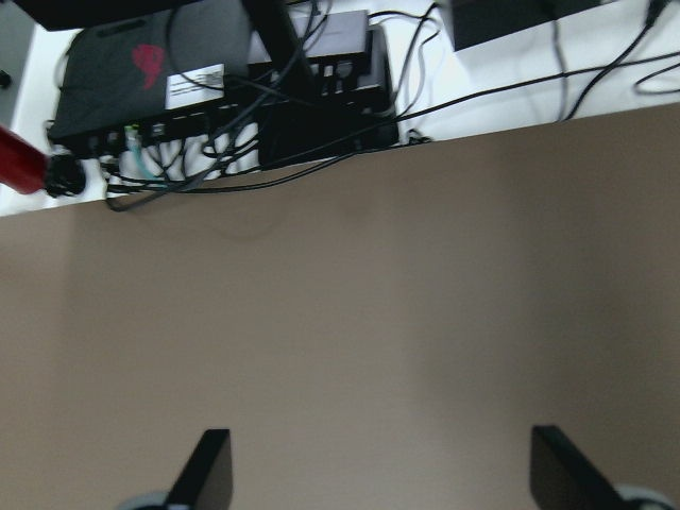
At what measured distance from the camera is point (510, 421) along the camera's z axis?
369 millimetres

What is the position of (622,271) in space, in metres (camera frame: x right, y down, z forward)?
(0.238, 0.012, 0.417)

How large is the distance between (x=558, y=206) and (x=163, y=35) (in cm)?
51.0

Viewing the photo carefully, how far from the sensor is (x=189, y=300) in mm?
438

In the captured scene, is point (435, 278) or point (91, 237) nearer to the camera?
point (435, 278)

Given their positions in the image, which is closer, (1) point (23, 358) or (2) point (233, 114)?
(1) point (23, 358)

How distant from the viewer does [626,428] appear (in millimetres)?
363

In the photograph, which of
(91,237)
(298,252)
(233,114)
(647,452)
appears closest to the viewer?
(647,452)

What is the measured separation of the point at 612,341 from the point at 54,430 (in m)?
0.47

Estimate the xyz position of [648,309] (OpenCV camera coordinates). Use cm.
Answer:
(25.2, 4.2, 40.3)

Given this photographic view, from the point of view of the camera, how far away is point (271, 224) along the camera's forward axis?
0.46 meters

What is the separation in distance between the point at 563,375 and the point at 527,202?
0.15m

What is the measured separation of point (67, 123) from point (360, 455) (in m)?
0.51

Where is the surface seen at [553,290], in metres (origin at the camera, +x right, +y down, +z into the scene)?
(0.177, 0.027, 0.412)

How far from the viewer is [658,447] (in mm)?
356

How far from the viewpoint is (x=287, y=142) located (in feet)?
1.74

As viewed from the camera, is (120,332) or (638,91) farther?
(638,91)

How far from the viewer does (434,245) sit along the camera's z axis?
1.420 feet

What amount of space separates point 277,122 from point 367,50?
12.2cm

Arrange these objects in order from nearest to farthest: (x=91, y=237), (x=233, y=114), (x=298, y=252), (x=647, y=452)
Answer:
(x=647, y=452) → (x=298, y=252) → (x=91, y=237) → (x=233, y=114)

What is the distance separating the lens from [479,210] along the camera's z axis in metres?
0.44

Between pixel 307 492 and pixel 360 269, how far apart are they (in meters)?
0.18

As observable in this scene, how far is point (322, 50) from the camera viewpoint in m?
0.53
